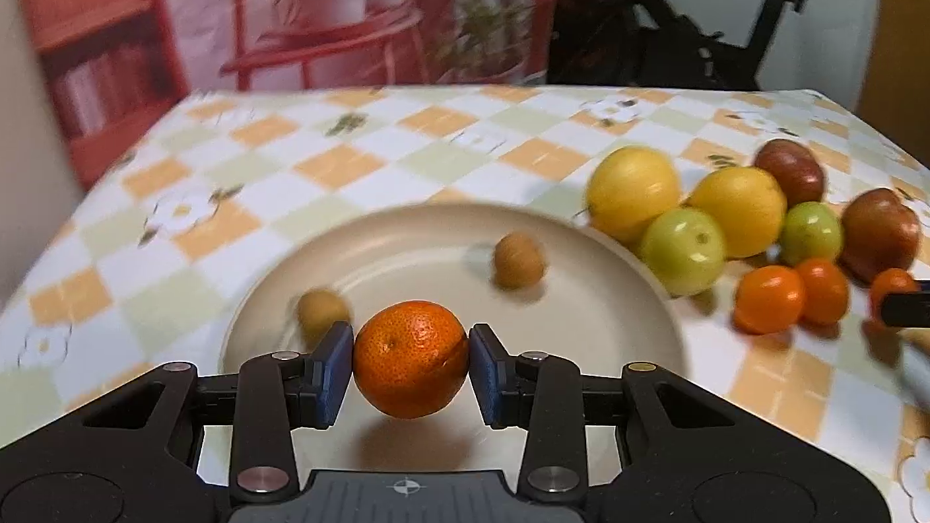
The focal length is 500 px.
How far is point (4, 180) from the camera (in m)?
0.76
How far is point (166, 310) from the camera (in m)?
0.25
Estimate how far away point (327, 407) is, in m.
0.10
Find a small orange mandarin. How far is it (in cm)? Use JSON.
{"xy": [410, 358], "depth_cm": 13.8}
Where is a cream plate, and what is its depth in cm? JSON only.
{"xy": [635, 292], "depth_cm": 21.8}
